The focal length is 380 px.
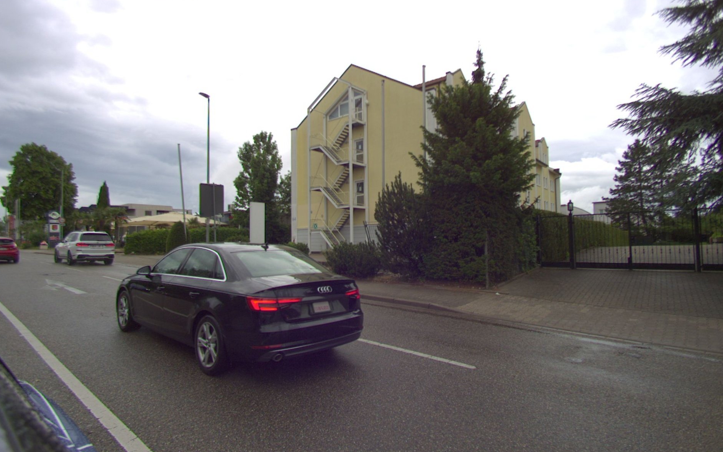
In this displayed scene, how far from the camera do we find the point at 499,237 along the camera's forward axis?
10.3 m

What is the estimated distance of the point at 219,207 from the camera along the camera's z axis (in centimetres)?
1908

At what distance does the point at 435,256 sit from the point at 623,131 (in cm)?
633

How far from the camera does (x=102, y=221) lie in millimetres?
37362

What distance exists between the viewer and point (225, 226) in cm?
4048

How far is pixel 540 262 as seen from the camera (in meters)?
14.0

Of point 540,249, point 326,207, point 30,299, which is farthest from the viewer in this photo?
point 326,207

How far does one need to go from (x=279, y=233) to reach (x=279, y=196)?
4.35 meters

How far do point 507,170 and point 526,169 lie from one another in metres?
1.36

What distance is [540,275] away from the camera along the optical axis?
501 inches

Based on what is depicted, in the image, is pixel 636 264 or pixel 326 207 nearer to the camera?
pixel 636 264

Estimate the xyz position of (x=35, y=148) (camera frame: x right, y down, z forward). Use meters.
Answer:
(-58.69, -13.53, 68.05)

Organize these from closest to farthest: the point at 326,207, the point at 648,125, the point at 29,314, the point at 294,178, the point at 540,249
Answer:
1. the point at 29,314
2. the point at 648,125
3. the point at 540,249
4. the point at 326,207
5. the point at 294,178

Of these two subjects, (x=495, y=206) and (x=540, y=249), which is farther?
(x=540, y=249)

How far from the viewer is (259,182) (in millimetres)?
36414

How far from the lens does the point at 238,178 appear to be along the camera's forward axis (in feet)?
127

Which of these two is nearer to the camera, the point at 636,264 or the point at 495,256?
the point at 495,256

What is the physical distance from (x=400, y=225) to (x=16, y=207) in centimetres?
7475

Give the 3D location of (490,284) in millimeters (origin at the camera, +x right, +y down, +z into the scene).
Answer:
(3376, 1493, 10085)

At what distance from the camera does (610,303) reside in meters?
8.59

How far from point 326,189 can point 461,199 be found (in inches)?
856

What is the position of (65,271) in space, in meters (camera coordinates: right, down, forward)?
(-13.93, 2.06, 17.85)

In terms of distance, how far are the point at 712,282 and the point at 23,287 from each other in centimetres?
1942
